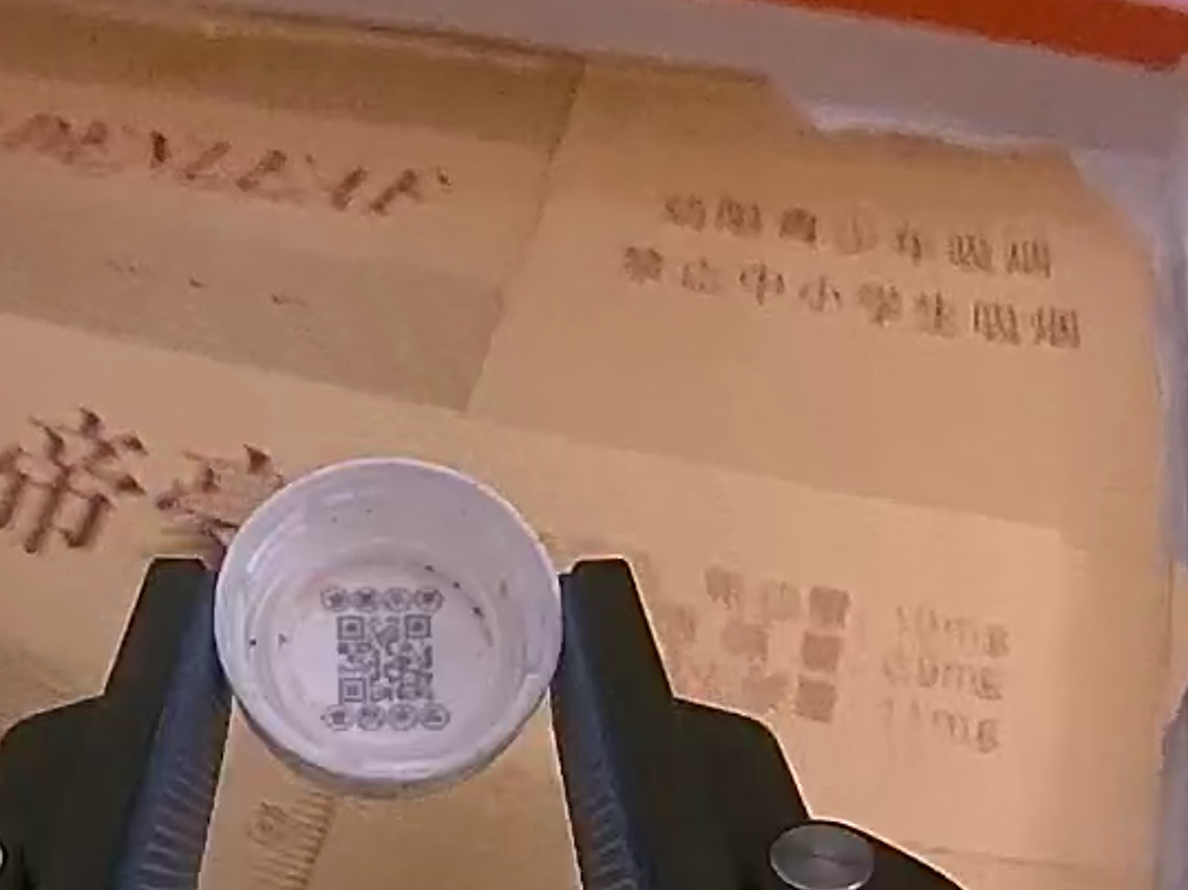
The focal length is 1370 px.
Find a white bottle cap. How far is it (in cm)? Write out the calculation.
Pixel: (389, 652)
Endpoints: (212, 637), (562, 614)
Size in the image = sqrt((562 - 212)^2 + (637 - 614)^2) = 351 px
True size ≈ 3.0 cm
Depth = focal length * true size / size in the image = 1370 * 3.0 / 351 = 11.7 cm
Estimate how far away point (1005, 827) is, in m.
0.145
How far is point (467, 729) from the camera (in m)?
0.110
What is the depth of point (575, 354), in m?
0.198
